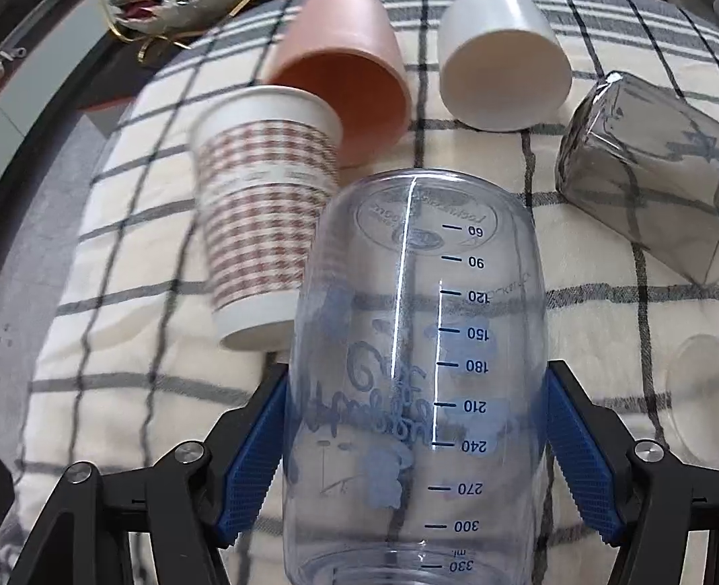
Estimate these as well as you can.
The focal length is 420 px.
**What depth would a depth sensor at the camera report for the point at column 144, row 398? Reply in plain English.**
It's about 18.3 cm away.

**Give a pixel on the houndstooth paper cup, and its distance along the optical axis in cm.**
column 264, row 217, 14.2 cm

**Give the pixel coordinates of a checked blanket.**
column 157, row 405

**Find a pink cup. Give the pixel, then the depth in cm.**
column 345, row 69, 16.5 cm

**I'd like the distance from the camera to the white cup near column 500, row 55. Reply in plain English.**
16.0 cm from the camera.

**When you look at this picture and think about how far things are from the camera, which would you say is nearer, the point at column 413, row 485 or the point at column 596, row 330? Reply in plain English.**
the point at column 413, row 485

